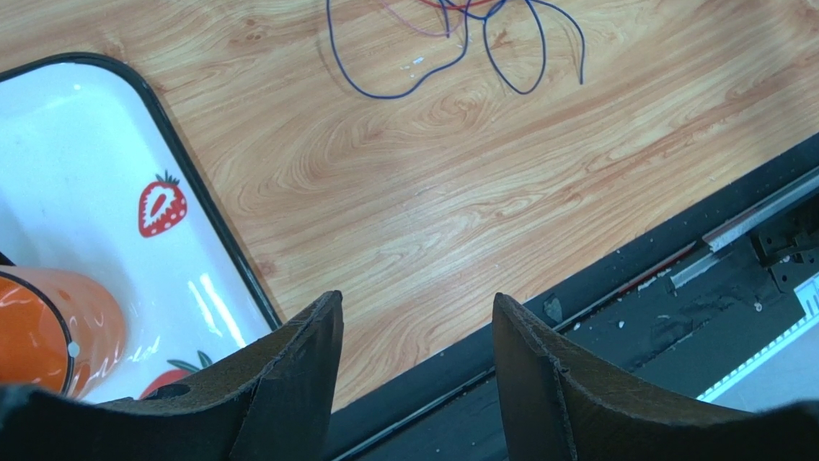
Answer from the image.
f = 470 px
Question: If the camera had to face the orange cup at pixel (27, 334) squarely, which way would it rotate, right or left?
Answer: left

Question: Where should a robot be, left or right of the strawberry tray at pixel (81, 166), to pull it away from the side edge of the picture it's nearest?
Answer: right

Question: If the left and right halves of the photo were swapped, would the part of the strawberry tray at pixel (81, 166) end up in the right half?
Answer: yes

